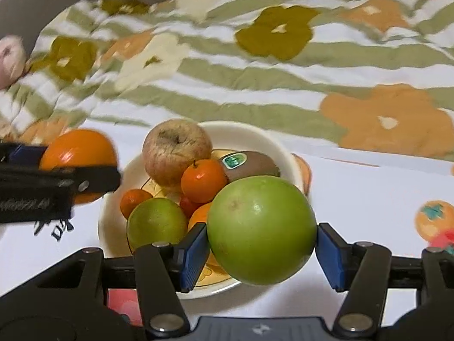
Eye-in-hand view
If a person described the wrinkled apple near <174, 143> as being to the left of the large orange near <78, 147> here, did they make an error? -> yes
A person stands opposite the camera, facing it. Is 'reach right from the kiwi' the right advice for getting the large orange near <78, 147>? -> yes
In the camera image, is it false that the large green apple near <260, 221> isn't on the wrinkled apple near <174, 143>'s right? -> yes
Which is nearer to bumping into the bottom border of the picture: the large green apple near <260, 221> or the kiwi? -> the large green apple
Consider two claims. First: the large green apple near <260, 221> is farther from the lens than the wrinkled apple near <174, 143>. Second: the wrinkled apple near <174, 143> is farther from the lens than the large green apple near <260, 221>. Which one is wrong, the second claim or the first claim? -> the first claim
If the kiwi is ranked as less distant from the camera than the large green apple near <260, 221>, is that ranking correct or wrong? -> wrong
